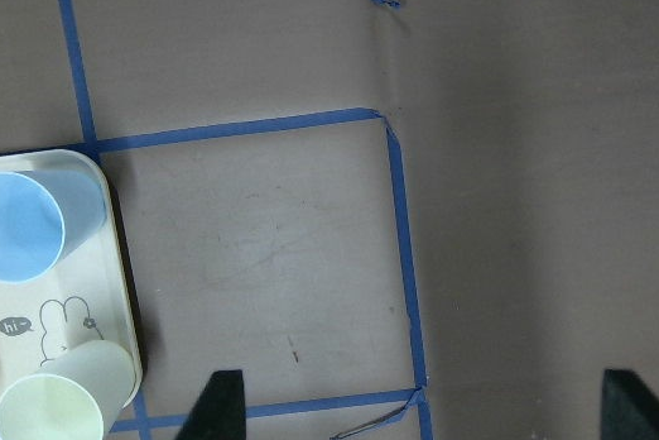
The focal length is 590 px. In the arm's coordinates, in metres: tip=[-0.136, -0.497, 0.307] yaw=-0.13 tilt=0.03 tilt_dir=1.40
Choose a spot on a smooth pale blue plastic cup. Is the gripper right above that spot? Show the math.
Smooth pale blue plastic cup: pixel (35, 215)
Spot straight below the gripper: (401, 208)
Gap right in the picture ~ -0.290 m
Gap up in the picture ~ 0.003 m
Picture right, in the arm's axes = (cos(yaw), sin(yaw)) = (cos(-0.13), sin(-0.13)) = (0.992, -0.130)
Picture up, in the arm's axes = (-sin(yaw), cos(yaw)) = (0.130, 0.992)
Move = gap right * picture right + gap up * picture up = -0.290 * (0.992, -0.130) + 0.003 * (0.130, 0.992) = (-0.287, 0.041) m
Goal = tip + move = (-0.136, -0.497) + (-0.287, 0.041) = (-0.423, -0.456) m
Distance to move = sqrt((-0.287)**2 + 0.041**2) = 0.290 m
Lined up (within 0.02 m)? 0.290 >= 0.02, so no
